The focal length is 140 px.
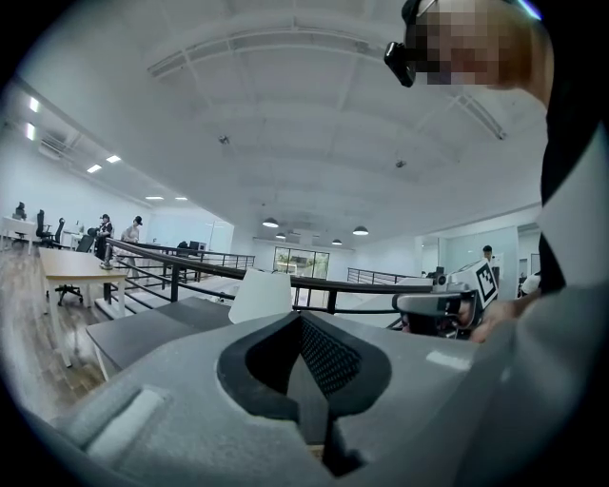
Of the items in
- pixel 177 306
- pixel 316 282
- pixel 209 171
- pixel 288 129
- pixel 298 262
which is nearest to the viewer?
pixel 177 306

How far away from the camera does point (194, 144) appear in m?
2.36

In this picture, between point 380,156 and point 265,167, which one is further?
point 265,167

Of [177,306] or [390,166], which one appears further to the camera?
[390,166]

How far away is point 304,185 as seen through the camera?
4735 mm

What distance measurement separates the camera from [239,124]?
234.3 cm

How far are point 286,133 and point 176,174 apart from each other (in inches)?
97.97

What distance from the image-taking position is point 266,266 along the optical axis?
6.84 meters

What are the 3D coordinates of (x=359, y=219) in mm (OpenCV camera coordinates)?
(2572, -995, 6182)

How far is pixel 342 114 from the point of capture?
2045 mm

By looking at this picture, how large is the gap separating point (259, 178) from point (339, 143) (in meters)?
2.83

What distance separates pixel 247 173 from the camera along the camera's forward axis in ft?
13.81

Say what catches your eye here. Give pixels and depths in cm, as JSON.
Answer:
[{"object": "lamp", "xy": [261, 295], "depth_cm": 40.7}]

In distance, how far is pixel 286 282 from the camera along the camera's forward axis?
0.46m

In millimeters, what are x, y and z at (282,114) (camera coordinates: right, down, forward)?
(-376, -2380, 2161)

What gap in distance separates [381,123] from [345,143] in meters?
0.87

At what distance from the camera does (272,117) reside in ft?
7.32

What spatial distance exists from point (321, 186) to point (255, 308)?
189.08 inches
